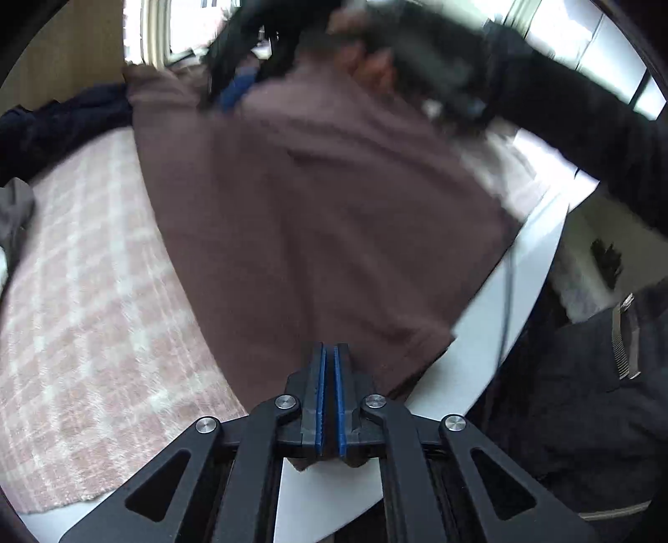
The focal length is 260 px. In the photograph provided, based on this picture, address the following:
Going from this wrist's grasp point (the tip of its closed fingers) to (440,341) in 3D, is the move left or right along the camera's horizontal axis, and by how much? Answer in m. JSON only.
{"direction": "right", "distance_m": 0.062}

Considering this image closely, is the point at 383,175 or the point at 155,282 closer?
the point at 155,282

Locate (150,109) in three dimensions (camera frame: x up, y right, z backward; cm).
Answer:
(19.2, -19.8, -18.7)

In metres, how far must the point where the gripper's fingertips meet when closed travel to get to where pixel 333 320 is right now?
0.02

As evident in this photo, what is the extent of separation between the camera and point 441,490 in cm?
4.7

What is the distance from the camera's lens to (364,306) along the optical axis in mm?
143

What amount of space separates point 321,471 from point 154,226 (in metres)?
0.17

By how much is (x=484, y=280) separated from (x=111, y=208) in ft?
0.98

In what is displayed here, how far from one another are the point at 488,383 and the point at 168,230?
238 millimetres

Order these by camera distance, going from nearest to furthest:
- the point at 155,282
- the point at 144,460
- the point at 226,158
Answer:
1. the point at 144,460
2. the point at 155,282
3. the point at 226,158

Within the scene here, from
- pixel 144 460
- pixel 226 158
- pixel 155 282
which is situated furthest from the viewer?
pixel 226 158

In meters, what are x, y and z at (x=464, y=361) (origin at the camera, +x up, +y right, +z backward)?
(-0.053, 0.092, -0.150)

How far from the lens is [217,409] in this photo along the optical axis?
0.343 feet

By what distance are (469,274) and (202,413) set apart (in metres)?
0.20

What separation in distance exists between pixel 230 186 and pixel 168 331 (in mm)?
102

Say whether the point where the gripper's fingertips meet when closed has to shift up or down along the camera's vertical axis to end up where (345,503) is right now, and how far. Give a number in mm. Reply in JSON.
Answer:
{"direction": "down", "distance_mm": 77}

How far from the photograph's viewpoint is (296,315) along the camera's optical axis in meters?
0.13

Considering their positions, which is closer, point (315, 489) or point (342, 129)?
point (315, 489)

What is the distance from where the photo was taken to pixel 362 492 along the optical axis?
99mm

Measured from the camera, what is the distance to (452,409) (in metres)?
0.13

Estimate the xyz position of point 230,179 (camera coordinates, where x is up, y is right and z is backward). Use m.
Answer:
(0.072, -0.068, -0.163)

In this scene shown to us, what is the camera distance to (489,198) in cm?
22.8

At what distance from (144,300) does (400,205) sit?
18.9cm

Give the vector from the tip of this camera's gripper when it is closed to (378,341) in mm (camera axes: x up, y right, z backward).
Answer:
(3, 27, -4)

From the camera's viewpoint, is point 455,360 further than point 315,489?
Yes

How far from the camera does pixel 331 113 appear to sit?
0.23 m

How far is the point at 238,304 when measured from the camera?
0.416 feet
